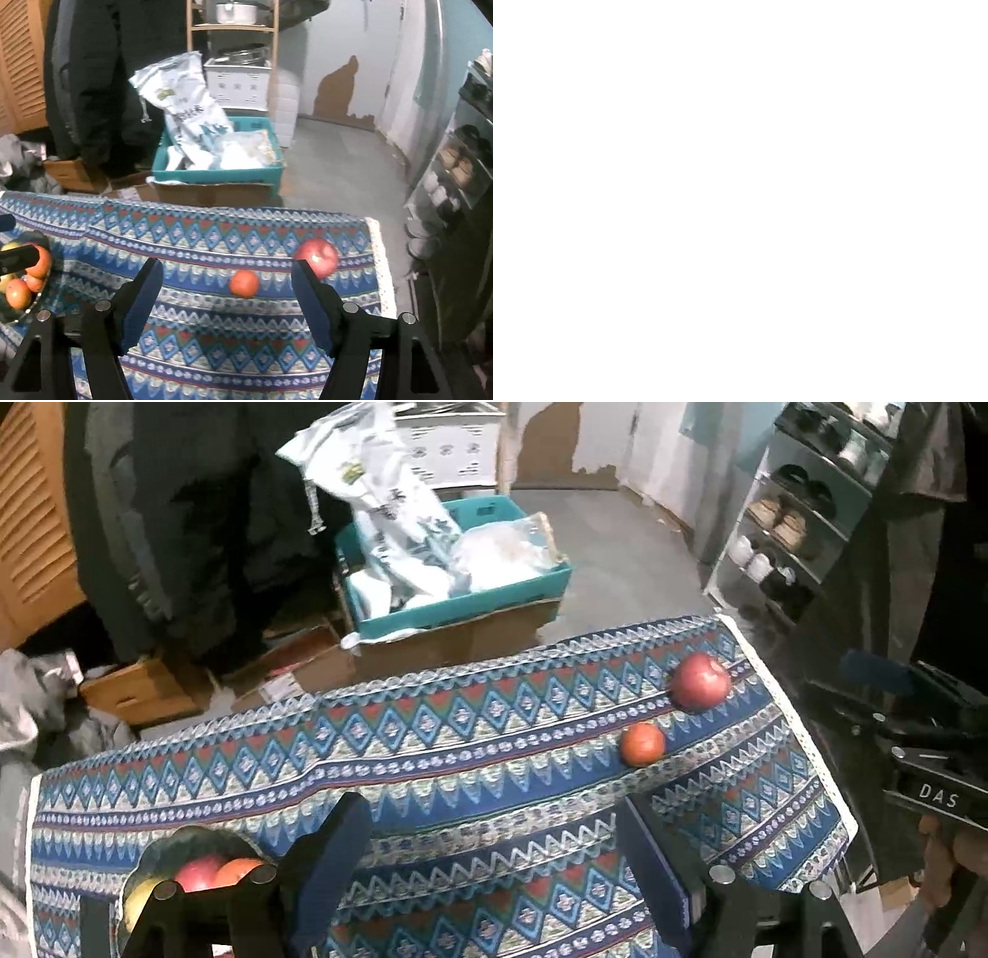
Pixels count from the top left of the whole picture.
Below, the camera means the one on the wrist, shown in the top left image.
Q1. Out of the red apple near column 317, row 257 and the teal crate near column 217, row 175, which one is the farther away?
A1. teal crate

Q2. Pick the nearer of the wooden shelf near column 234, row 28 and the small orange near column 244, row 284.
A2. small orange

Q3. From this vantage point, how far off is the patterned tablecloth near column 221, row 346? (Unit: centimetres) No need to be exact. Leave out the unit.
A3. 28

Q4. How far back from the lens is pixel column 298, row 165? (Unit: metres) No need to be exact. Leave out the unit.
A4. 1.17

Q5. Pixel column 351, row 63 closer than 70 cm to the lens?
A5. no

